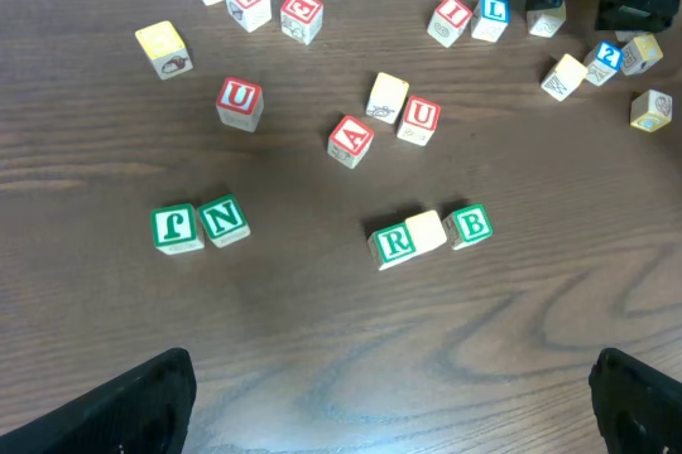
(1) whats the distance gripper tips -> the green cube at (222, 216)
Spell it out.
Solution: Twenty-six centimetres
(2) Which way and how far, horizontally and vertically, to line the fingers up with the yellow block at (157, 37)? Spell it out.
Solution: Twenty centimetres to the left; seven centimetres up
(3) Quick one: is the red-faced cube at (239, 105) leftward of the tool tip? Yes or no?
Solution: Yes
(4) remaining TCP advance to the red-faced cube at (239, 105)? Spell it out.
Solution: Twenty-eight centimetres
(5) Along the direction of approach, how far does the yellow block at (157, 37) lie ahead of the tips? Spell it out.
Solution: Thirty-one centimetres
